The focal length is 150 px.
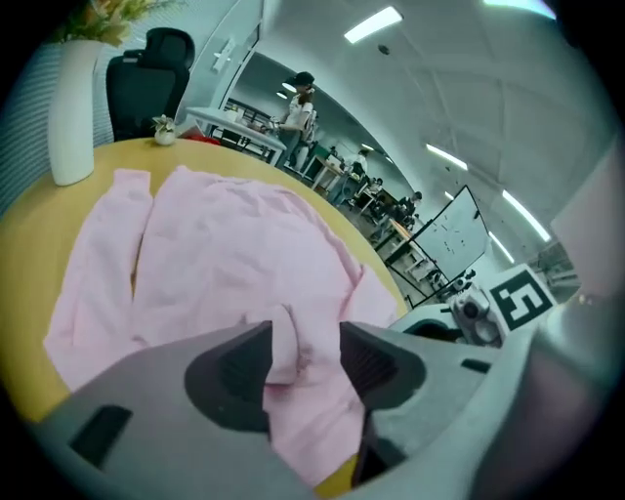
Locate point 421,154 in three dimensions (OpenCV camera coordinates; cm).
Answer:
(358.0, -305.3, 355.6)

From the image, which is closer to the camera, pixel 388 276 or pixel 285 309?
pixel 285 309

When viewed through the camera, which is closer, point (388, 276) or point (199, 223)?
point (199, 223)

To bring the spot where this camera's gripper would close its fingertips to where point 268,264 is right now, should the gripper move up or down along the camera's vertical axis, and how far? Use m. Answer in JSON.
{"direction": "up", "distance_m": 0.032}

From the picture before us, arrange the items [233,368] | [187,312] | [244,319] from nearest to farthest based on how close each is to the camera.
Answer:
1. [233,368]
2. [187,312]
3. [244,319]

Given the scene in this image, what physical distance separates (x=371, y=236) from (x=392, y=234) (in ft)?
3.260

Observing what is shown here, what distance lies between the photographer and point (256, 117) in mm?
2658

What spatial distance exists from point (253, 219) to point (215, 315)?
0.629 ft

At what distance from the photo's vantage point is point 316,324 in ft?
0.609

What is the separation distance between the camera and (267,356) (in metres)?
0.080

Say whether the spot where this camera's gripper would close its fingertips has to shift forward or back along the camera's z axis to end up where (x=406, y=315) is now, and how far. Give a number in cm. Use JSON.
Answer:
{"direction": "forward", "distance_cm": 4.5}

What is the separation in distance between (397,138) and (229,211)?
16.707 feet

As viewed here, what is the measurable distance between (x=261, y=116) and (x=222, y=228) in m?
4.135

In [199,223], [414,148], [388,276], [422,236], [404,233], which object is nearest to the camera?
[199,223]

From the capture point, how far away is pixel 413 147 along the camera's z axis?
3.420 meters

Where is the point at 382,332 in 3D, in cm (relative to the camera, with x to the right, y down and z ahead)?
(4.0, 4.5, 6.9)

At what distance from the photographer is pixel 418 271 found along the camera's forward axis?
140.84 inches

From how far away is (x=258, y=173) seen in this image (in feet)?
1.532

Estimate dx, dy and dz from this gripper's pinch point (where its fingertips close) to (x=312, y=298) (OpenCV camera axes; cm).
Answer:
(-0.3, 2.0, 10.5)

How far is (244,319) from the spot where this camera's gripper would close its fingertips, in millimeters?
86

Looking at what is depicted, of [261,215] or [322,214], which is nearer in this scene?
[261,215]

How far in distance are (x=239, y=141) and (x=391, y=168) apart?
4951mm

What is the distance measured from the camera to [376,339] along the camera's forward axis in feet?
0.208

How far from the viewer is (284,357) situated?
0.442 ft

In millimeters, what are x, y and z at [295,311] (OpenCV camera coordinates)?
(-19, 81, 184)

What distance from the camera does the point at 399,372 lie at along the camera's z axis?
0.138 ft

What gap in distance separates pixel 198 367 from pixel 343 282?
26.7cm
